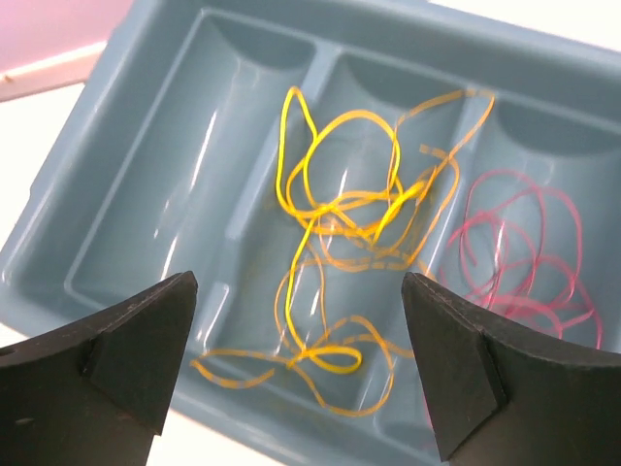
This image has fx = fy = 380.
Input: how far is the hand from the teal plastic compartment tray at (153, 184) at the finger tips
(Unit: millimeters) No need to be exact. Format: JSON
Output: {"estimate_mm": 211}
